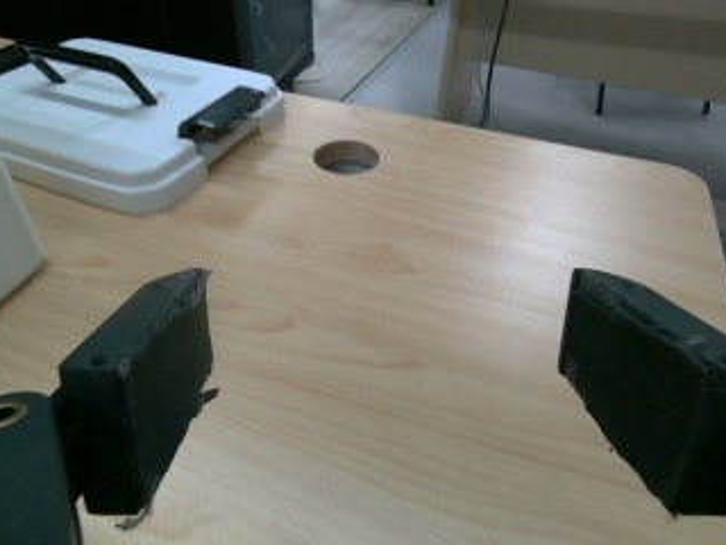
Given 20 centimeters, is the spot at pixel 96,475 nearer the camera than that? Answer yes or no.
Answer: yes
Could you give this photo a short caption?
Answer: Robot gripper above a wood-grain desk
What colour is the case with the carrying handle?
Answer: The case is white.
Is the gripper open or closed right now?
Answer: The gripper is open, with its two jaws well apart.
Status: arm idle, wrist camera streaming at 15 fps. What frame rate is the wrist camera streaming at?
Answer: 15 fps
